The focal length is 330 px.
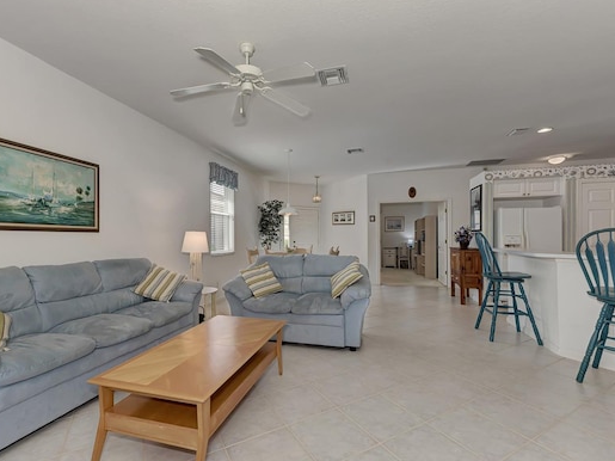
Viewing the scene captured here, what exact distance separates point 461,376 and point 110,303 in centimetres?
308

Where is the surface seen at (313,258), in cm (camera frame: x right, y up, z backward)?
(7, -35, -410)

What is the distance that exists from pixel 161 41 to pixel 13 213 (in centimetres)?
177

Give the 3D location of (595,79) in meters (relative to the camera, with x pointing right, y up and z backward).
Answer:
(2.65, 1.39, -3.18)

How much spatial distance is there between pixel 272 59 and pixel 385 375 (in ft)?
8.93

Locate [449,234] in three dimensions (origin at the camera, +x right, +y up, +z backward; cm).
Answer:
(305, -9, -725)

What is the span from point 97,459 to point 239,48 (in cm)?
270

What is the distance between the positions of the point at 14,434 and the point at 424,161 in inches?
261

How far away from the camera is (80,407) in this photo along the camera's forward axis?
85.2 inches

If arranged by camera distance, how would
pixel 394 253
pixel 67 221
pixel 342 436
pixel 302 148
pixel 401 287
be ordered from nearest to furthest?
pixel 342 436 < pixel 67 221 < pixel 302 148 < pixel 401 287 < pixel 394 253

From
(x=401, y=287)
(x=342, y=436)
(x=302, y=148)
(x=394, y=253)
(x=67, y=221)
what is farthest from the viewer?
(x=394, y=253)

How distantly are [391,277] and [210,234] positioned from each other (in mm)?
5409

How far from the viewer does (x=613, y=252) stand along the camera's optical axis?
269 centimetres

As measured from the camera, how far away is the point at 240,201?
676 cm

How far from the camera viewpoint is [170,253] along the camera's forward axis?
439cm

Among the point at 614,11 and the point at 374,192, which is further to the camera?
the point at 374,192

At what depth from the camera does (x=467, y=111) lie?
394cm

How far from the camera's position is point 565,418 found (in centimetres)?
210

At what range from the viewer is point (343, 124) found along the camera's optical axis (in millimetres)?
4262

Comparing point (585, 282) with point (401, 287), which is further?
point (401, 287)

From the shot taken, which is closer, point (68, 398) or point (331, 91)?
point (68, 398)

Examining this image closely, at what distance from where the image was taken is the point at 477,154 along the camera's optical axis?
236 inches

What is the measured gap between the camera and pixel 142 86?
3.14m
